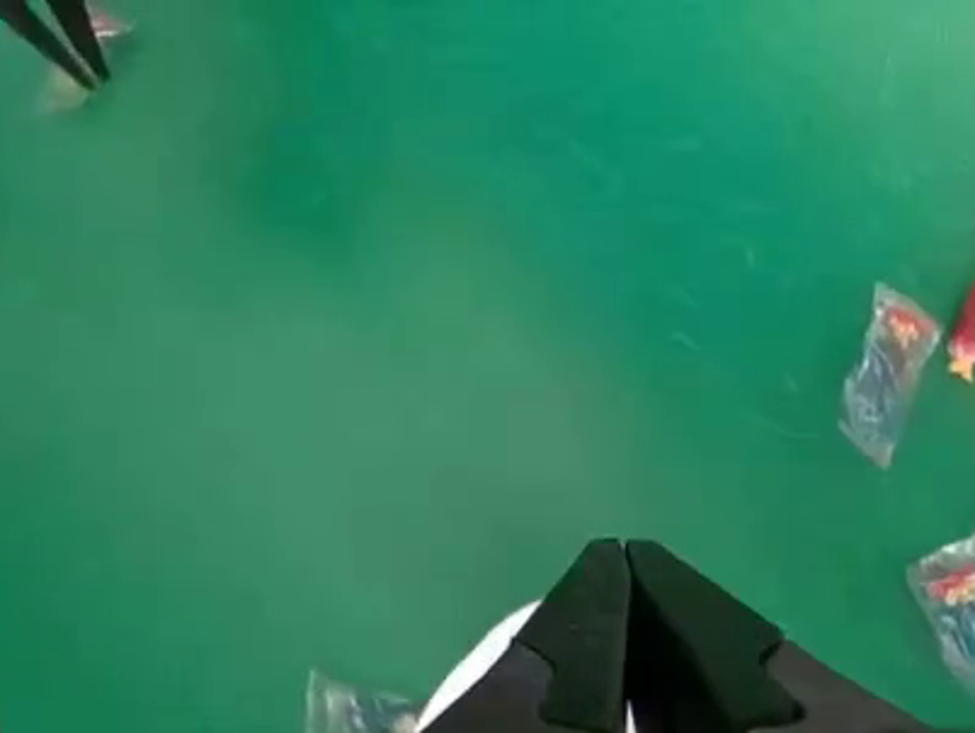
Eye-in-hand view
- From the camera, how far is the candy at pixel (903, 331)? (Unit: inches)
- 14.4 inches
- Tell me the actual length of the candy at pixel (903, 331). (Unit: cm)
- 7.5 centimetres
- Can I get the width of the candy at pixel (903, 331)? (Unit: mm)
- 27 millimetres
